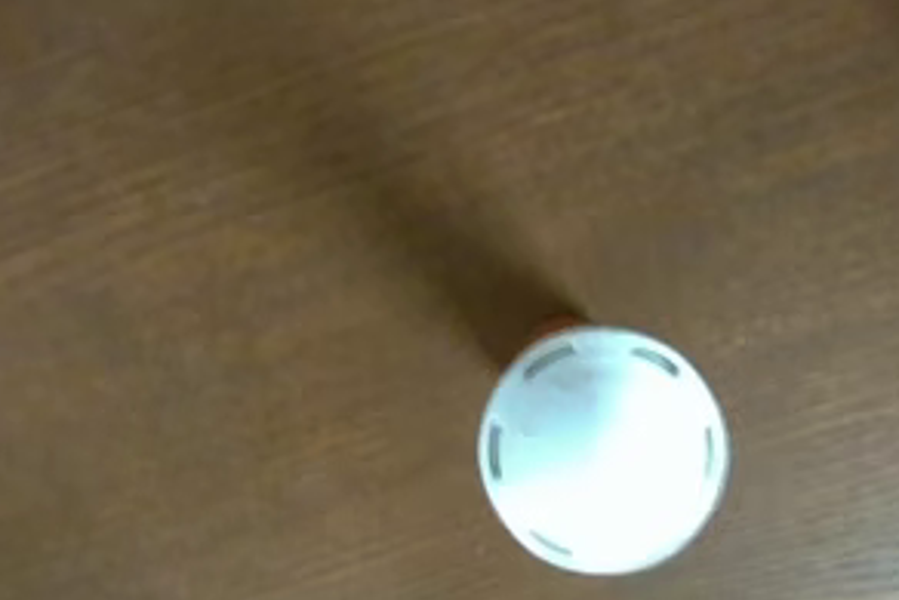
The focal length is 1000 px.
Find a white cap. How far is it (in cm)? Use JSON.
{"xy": [604, 447], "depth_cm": 13.8}
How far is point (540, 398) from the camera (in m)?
0.14
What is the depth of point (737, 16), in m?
0.27
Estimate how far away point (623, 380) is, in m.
0.14
